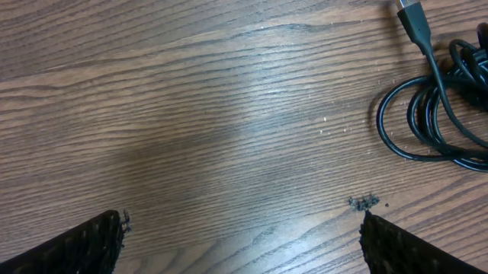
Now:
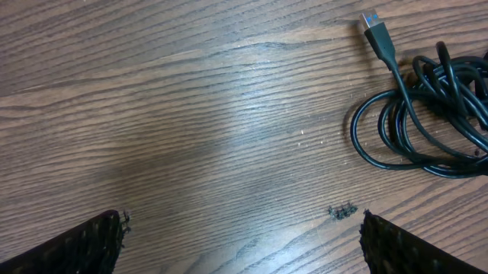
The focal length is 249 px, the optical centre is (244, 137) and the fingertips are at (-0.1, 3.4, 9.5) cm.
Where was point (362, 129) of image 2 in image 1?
[389, 118]
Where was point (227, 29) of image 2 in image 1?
[251, 9]
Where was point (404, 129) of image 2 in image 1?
[434, 119]
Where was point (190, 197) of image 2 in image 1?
[208, 182]
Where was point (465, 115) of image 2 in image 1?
out of view
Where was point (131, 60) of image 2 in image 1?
[152, 40]
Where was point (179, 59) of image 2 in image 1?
[200, 40]
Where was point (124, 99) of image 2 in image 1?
[144, 80]
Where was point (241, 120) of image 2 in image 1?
[262, 105]
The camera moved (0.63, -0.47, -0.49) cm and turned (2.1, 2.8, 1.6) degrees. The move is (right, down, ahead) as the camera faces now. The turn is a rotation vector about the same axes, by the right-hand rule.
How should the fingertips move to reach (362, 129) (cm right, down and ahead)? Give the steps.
Match in image 1: (389, 118)
Lens distortion: small
Without the rotation = (389, 118) rotated by (-2.1, -2.8, -1.6) degrees = (372, 124)
Disparity in x = 372 − 362 = 10 px
Pixels from centre = 372 − 244 = 128 px
Depth = (focal length × move right − pixels from centre × move ahead) / disparity = (249 × 0.63 − 128 × (-0.49)) / 10 = (156.87 − (-62.72)) / 10 = 219.59 / 10 = 22.0 cm
Right of the camera = (x − centre x) × depth / focal length = (362 − 244) × 22.0 / 249 = 10.4 cm
Down from the camera = (y − centre y) × depth / focal length = (129 − 137) × 22.0 / 249 = -0.7 cm
From the fingertips = (right, down, depth) − fingertips = (10.4, -0.7, 22.0) − (-0.1, 3.4, 9.5) = (10.5, -4.1, 12.5) cm
Between the fingers? no
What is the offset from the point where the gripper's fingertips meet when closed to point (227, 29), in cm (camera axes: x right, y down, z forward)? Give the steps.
Match in image 1: (251, 9)
Lens distortion: small
Without the rotation = (251, 9) rotated by (-2.1, -2.8, -1.6) degrees = (235, 20)
Disparity in y = 20 − 29 = -9 px, too small to triangulate
Estimated depth ≈ 19.4 cm
Right of the camera = (x − centre x) × depth / focal length = (227 − 244) × 19.4 / 249 = -1.3 cm
Down from the camera = (y − centre y) × depth / focal length = (29 − 137) × 19.4 / 249 = -8.4 cm
From the fingertips = (right, down, depth) − fingertips = (-1.3, -8.4, 19.4) − (-0.1, 3.4, 9.5) = (-1.2, -11.8, 9.9) cm
Between the fingers? no
